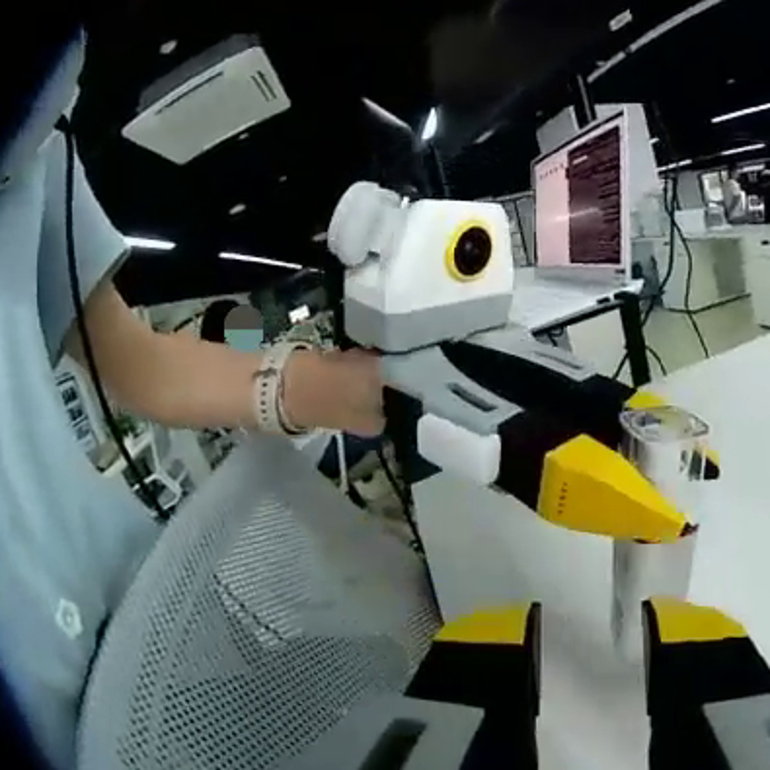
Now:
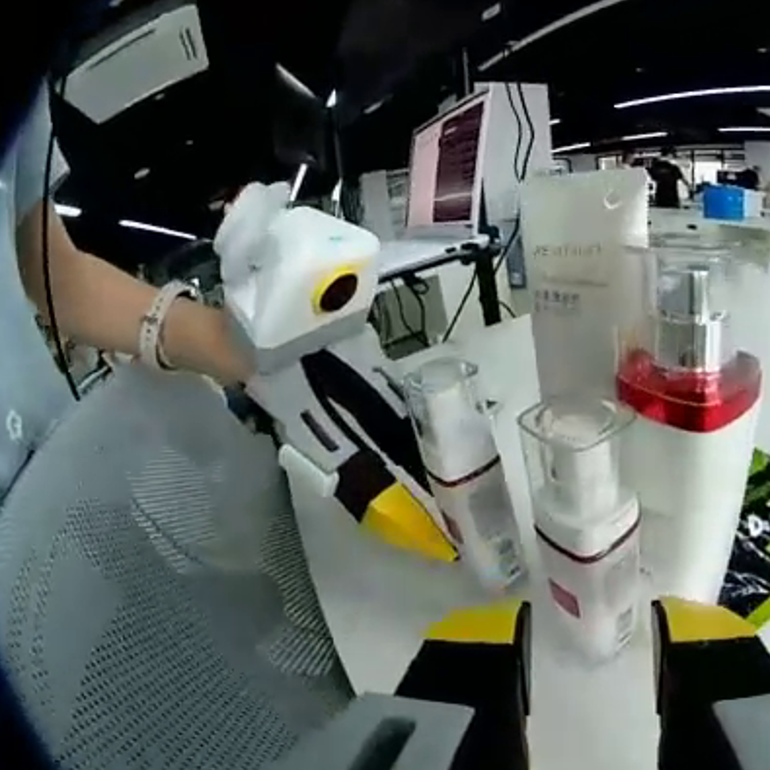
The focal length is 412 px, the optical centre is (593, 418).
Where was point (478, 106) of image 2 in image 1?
[612, 131]
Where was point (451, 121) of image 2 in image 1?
[578, 150]
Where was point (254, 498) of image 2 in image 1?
[397, 617]
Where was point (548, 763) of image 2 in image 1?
out of view
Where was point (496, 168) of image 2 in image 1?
hidden
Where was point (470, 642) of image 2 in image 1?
on the gripper
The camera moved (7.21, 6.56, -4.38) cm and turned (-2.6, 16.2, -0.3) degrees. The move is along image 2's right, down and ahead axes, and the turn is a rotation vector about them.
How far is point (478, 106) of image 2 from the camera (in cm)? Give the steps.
In image 1: (612, 131)
Lens distortion: too large to triangulate
Depth ≈ 45.4 cm
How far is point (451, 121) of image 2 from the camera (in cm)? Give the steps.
In image 1: (578, 150)
Lens distortion: too large to triangulate
Depth ≈ 51.8 cm
